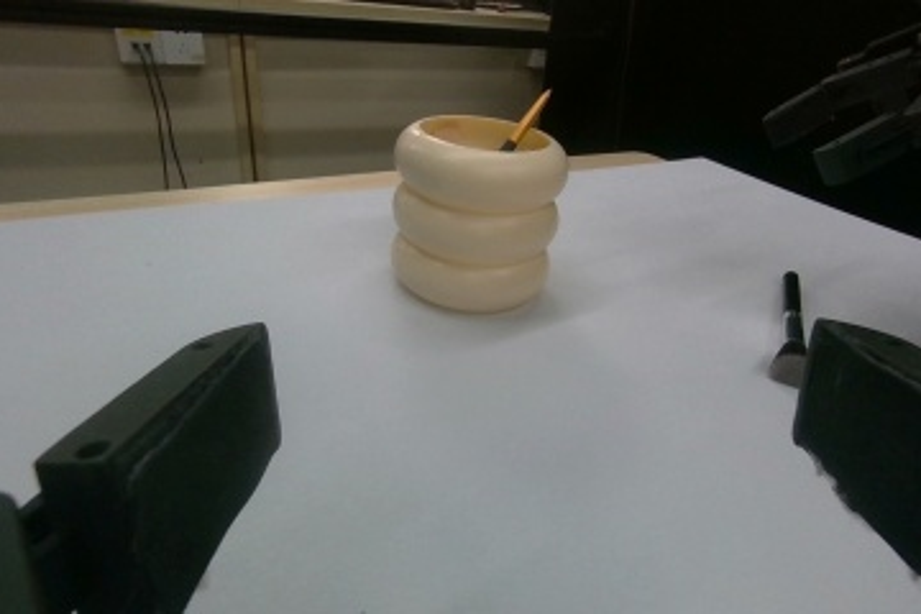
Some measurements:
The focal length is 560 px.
Does the holder located at (x=477, y=211) fit in 0.16 m of space side to side? Reply YES or NO.
YES
Depth to the holder located at (x=477, y=211), please. Give it in meters.
0.300 m
How far back from the lens is the brush located at (x=791, y=331)? Give it in meters.
0.345 m
